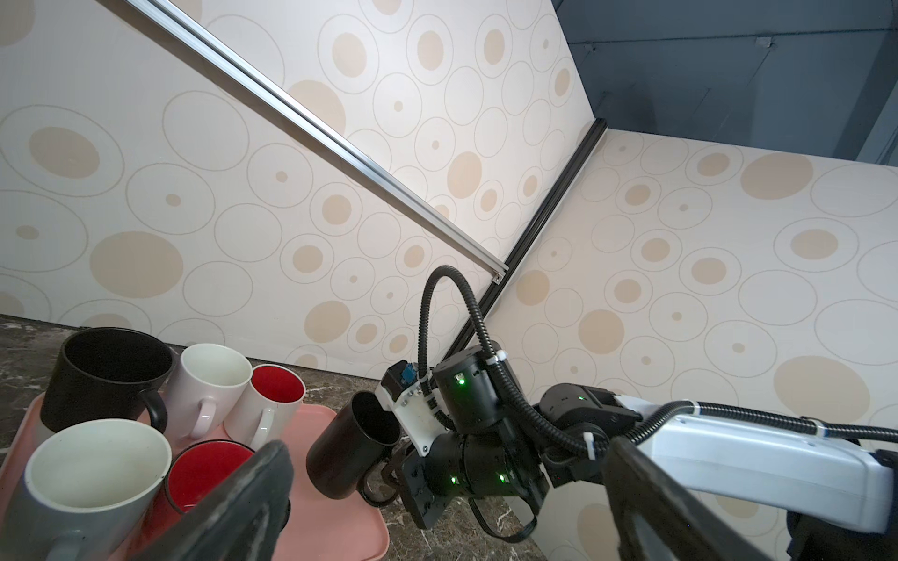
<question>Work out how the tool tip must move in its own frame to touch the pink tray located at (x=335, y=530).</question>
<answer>The pink tray is 14.6 centimetres left, 37.9 centimetres down and 16.9 centimetres forward.</answer>
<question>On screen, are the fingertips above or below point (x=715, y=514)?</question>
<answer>In the image, the fingertips are above point (x=715, y=514).</answer>
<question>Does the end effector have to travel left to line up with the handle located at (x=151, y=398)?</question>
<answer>Yep.</answer>
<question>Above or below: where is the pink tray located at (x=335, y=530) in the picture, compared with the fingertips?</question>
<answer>In the picture, the pink tray located at (x=335, y=530) is below the fingertips.</answer>
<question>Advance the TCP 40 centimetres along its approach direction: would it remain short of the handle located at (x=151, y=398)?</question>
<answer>Nope.</answer>
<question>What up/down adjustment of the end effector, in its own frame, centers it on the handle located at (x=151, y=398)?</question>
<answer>The TCP, moving up or down in the gripper's own frame to center on the handle located at (x=151, y=398), needs to go 15.7 centimetres down.</answer>
